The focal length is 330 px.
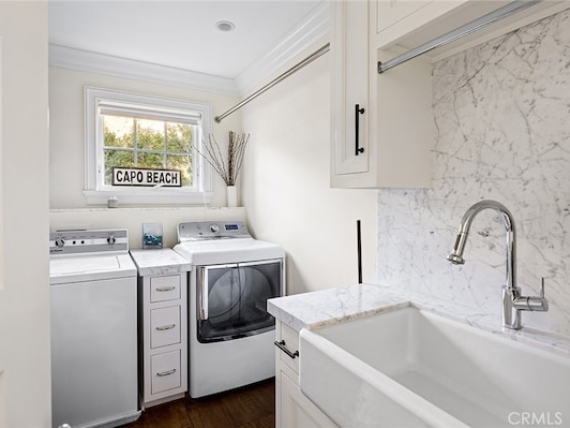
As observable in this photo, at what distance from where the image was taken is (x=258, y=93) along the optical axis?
2.37 meters

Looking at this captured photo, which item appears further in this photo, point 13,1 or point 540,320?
point 540,320

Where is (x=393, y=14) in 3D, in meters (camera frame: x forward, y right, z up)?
(1.17, 0.38, 0.69)

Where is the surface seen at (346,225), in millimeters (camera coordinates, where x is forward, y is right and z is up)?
(1896, 347, -67)

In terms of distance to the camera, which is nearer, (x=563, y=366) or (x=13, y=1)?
(x=13, y=1)

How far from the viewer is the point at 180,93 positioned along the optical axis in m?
2.90

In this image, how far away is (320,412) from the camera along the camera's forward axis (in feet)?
3.46

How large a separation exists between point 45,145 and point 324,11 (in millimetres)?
1805

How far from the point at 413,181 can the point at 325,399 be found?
2.89 ft

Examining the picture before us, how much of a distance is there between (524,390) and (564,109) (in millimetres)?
843

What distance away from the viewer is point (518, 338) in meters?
1.03

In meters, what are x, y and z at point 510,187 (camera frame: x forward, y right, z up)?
(1.18, 0.77, 0.09)

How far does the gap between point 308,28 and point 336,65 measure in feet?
2.87

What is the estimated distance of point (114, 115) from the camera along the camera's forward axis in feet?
8.80

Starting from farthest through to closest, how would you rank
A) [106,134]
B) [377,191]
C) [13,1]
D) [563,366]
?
[106,134] > [377,191] > [563,366] > [13,1]

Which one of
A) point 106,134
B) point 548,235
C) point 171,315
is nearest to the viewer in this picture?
point 548,235

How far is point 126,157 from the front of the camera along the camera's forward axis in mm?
2758

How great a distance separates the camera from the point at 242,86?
9.89ft

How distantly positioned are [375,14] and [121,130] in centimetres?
228

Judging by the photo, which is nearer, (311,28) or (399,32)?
(399,32)

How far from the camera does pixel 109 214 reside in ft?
8.24

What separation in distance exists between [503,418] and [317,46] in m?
2.05

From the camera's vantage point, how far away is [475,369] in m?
1.10
